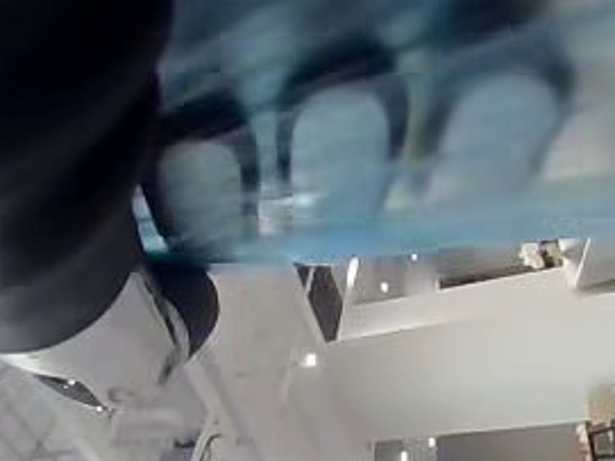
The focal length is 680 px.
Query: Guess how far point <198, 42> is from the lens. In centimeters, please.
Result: 7.7 centimeters.
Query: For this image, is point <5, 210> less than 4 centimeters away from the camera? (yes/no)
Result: No.
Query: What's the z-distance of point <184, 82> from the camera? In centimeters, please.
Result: 8.3 centimeters.
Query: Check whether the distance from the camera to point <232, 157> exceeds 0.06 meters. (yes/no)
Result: Yes.
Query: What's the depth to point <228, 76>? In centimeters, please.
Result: 8.2 centimeters.
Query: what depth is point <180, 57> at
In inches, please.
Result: 3.1 inches.
